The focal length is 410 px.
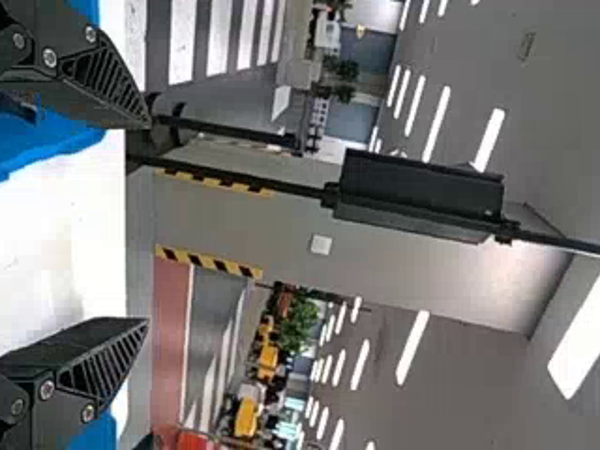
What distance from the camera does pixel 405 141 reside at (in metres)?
8.392

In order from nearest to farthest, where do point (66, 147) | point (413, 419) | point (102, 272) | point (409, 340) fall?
1. point (66, 147)
2. point (102, 272)
3. point (413, 419)
4. point (409, 340)

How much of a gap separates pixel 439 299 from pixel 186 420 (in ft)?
12.584

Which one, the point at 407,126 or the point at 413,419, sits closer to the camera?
the point at 413,419

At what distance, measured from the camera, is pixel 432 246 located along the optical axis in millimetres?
2633

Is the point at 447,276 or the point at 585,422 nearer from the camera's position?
the point at 585,422

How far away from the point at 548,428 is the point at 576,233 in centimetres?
119.0

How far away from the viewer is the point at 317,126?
1232.1 cm

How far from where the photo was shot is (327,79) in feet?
41.070

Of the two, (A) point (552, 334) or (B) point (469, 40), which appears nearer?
(A) point (552, 334)

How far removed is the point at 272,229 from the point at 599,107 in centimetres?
225.4

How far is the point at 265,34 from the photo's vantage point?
4.983 meters

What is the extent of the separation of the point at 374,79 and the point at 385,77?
33.5 centimetres

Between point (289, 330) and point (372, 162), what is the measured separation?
9.904 metres

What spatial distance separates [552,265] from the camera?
2.588 m

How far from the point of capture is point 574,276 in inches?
98.29

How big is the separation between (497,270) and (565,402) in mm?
811

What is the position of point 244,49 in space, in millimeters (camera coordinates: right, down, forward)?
(-571, -1805, 4138)

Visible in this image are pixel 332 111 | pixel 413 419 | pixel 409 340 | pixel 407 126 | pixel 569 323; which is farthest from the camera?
pixel 332 111

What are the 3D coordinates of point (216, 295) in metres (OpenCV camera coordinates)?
(-1.086, 0.913, 5.245)

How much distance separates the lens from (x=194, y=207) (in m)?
2.710

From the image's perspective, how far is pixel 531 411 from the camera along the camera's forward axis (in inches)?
102.37

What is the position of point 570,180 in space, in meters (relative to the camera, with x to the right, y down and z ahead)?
(1.824, -0.298, 2.762)
